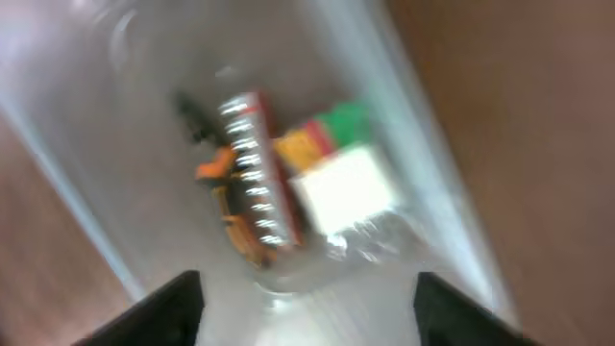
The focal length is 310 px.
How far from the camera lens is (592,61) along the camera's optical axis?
0.783 ft

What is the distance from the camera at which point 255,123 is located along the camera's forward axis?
0.835ft

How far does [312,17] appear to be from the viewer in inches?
9.62

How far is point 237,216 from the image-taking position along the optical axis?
268mm

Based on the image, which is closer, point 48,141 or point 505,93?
point 505,93

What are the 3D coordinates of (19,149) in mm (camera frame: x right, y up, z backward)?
(-257, 20, -279)

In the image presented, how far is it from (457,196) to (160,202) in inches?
10.23

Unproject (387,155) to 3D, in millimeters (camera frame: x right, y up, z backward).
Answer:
(69, 14, -260)

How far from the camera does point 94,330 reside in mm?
310

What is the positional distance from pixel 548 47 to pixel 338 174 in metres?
0.19

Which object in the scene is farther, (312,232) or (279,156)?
(312,232)

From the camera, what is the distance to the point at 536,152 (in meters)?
0.25

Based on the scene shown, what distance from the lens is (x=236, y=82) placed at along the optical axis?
0.842 ft

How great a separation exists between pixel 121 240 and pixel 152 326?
26.5cm

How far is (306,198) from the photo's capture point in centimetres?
24.3

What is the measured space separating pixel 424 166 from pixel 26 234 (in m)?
0.37
